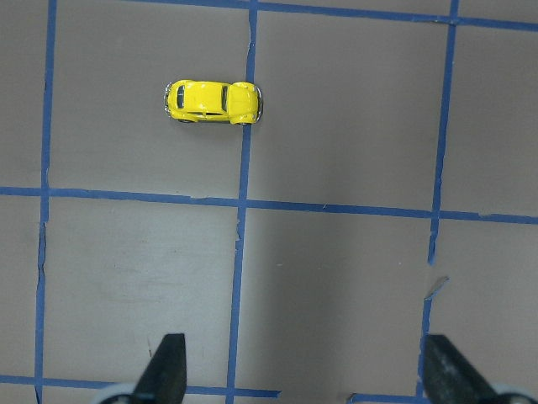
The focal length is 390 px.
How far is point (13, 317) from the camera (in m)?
0.485
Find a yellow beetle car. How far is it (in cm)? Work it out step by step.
Pixel: (191, 101)
Endpoints: (164, 100), (261, 103)
Size in pixels = √((261 − 164)² + (103 − 100)²) = 97 px
True size ≈ 11.4 cm
Depth = focal length × true size ÷ size in pixels = 390 × 11.4 ÷ 97 = 45.8 cm
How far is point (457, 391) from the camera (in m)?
0.117
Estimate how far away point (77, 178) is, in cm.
47.8
